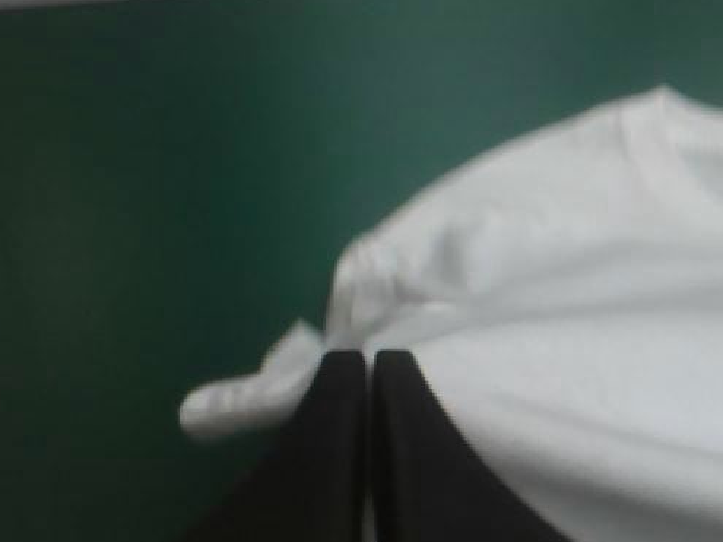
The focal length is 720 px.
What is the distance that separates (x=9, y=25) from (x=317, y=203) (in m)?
0.24

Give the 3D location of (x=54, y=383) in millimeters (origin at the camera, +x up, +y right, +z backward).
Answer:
(-56, -153, -371)

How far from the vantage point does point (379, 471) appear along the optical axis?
103mm

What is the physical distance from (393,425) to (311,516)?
0.072ft

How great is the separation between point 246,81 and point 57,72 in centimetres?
11.8

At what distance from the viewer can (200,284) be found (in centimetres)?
39.0

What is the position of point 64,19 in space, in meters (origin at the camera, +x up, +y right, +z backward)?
(0.164, -0.193, -0.464)

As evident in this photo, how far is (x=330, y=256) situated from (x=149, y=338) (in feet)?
0.34

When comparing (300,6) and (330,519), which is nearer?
(330,519)

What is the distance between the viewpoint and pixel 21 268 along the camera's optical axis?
15.57 inches

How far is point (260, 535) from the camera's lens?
0.230 ft

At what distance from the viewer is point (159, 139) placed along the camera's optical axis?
0.43 meters

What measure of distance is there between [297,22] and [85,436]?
0.28 metres

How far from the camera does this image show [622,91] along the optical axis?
0.43m

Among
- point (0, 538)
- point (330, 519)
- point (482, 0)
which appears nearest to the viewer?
point (330, 519)

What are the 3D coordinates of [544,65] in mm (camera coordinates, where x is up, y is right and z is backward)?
(128, 114, -441)

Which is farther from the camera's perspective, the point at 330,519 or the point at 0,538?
the point at 0,538

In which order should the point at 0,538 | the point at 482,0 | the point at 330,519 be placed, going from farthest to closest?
1. the point at 482,0
2. the point at 0,538
3. the point at 330,519

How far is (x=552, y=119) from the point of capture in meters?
0.43

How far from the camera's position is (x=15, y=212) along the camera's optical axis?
16.09 inches

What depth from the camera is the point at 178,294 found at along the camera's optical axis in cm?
38.8
